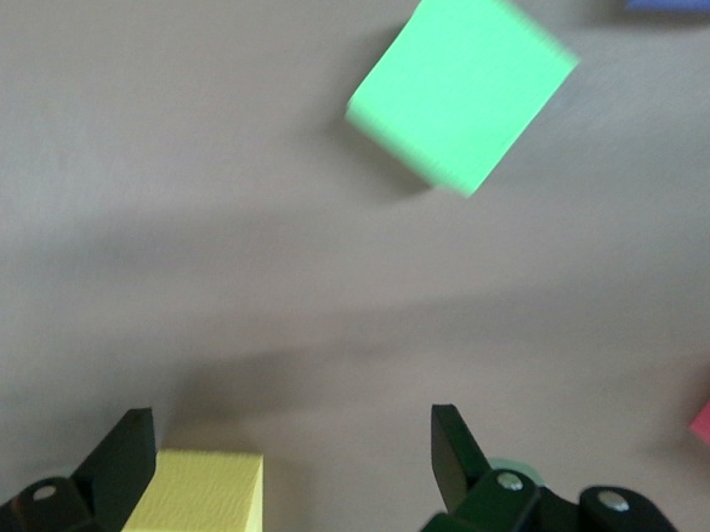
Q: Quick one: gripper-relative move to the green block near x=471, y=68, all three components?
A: Right 6.5 centimeters, then up 12.3 centimeters, then forward 2.3 centimeters
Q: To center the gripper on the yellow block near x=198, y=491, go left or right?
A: Left
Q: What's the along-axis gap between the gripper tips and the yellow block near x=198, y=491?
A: 5.9 centimeters
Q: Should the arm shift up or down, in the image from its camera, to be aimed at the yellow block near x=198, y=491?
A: Down
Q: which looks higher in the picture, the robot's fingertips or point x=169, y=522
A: The robot's fingertips
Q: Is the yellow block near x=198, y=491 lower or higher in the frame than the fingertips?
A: Lower
